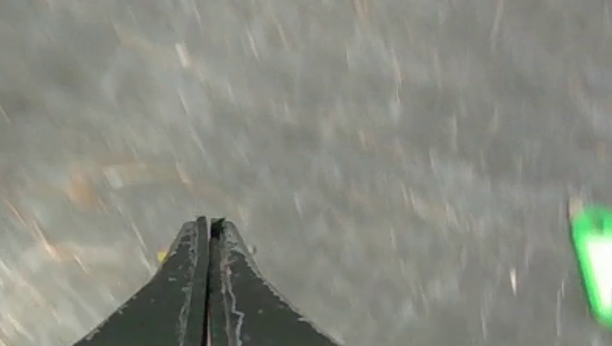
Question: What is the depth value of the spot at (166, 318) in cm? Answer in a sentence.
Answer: Looking through the camera, the spot at (166, 318) is about 8.9 cm away.

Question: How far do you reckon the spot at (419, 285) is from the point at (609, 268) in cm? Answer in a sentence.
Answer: The segment joining the spot at (419, 285) and the point at (609, 268) has a length of 7.8 cm.

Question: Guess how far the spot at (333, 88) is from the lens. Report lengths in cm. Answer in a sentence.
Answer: The camera sees the spot at (333, 88) at a depth of 30.3 cm.

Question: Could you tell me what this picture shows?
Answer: A dark, tapered gripper points over a blurry grey, speckled surface, with a bright green-edged object partly in view at the right.

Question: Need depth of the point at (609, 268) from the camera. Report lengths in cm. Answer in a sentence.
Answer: The point at (609, 268) appears at a camera distance of 29.1 cm.

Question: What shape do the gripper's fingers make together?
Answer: A wedge with a narrow, blunt tip

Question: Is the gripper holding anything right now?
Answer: Nothing that can be seen

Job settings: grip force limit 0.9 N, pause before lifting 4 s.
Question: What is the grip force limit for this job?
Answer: 0.9 N

